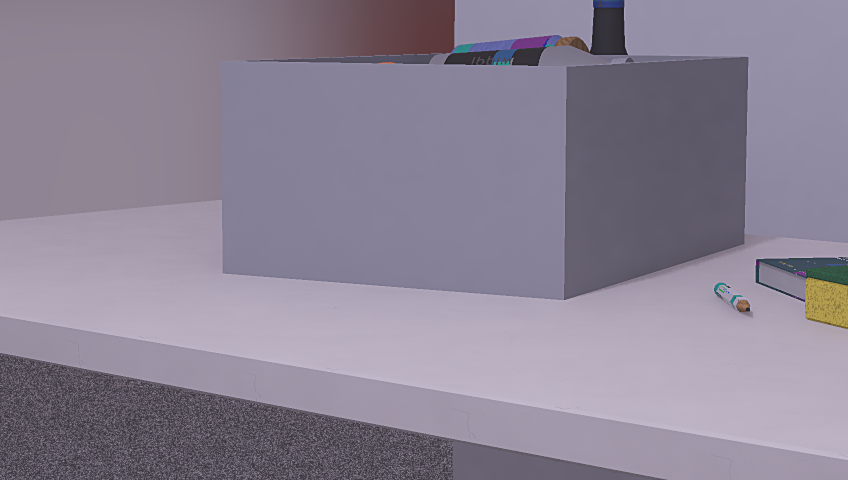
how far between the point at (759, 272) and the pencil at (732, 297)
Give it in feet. About 0.5 feet.
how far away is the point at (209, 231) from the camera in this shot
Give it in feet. About 6.1 feet.
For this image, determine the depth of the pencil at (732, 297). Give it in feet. About 4.5 feet.
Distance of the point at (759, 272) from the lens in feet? About 4.9 feet.
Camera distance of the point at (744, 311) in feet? About 4.4 feet.
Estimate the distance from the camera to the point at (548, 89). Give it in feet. About 4.6 feet.
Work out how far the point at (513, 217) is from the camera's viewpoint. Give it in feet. About 4.7 feet.
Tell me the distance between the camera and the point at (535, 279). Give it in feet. About 4.7 feet.
